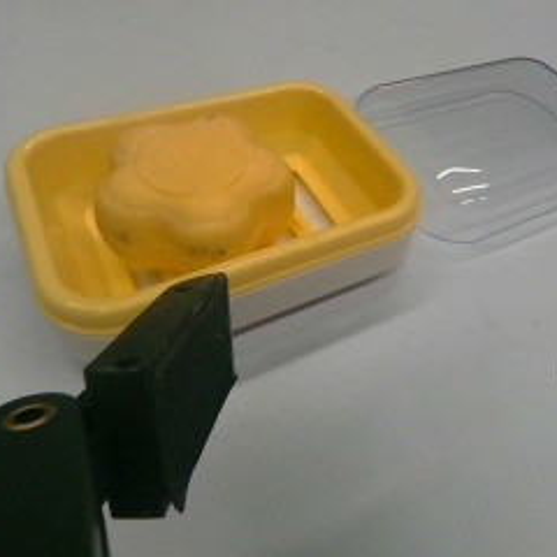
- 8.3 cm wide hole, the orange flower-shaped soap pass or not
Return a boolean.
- true
